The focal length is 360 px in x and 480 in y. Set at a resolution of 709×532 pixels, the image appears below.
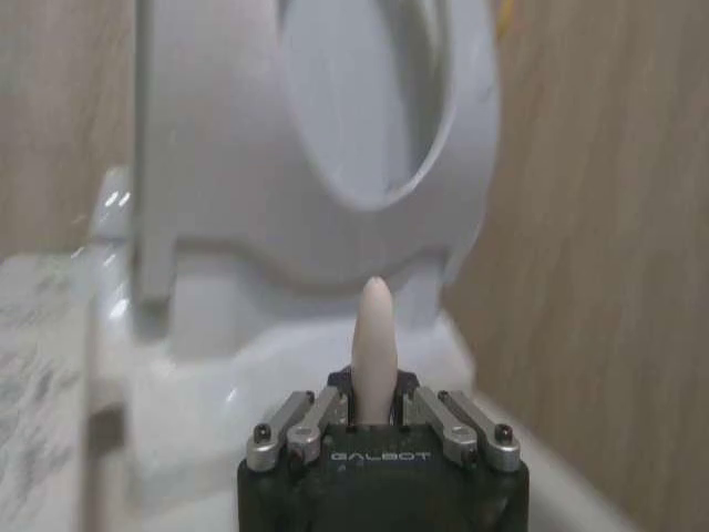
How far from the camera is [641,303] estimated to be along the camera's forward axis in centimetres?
55.1

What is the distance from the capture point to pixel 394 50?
44.5 cm

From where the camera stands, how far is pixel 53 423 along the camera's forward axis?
0.594ft

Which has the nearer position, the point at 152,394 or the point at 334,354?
the point at 152,394

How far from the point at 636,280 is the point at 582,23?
1.106 ft

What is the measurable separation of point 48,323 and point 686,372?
74.6 cm

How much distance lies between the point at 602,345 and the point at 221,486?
0.609 meters

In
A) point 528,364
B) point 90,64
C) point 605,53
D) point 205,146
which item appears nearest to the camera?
point 205,146

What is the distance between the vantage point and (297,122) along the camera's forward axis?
0.284 metres

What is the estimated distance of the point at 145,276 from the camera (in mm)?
276

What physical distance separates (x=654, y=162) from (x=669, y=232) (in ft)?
0.271

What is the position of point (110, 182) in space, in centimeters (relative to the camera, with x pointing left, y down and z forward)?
(29.1, -7.8, 41.6)

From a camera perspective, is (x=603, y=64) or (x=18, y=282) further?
(x=603, y=64)

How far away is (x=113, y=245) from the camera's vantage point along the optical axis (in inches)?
15.35

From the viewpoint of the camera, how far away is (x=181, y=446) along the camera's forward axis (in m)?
0.268

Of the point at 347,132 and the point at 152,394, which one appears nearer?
the point at 152,394

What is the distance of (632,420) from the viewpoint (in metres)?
0.567

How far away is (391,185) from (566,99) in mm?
403

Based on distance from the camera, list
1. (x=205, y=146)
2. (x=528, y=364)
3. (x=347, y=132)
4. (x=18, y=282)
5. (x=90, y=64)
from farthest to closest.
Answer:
(x=528, y=364)
(x=90, y=64)
(x=347, y=132)
(x=18, y=282)
(x=205, y=146)

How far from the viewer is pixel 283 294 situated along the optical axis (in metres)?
0.356

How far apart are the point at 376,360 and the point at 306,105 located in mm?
280

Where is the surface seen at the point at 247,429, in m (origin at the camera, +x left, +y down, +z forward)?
(0.092, 0.099, 0.298)

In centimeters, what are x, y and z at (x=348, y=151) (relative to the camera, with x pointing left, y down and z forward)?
(1.2, -10.5, 41.8)
